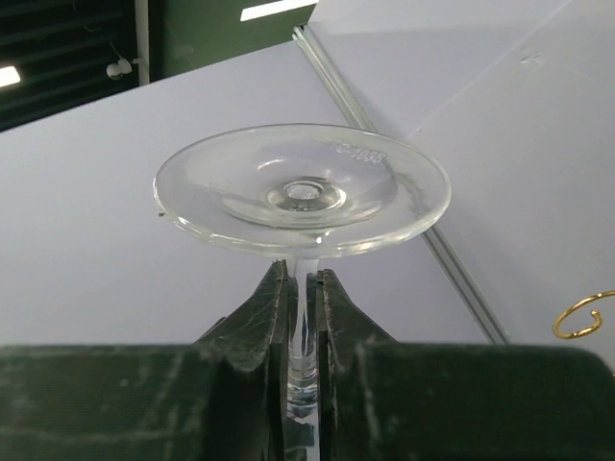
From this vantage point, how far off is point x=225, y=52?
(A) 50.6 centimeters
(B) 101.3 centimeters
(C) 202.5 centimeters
(C)
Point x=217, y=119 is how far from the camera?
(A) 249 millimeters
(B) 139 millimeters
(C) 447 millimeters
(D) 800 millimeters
(D)
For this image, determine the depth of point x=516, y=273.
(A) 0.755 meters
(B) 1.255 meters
(A)
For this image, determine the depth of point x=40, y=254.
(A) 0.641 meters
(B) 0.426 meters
(A)
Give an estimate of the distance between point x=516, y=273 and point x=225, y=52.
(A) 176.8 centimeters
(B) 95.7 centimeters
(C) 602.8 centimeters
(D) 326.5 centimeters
(A)
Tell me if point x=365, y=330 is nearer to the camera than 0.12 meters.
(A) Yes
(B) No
(A)
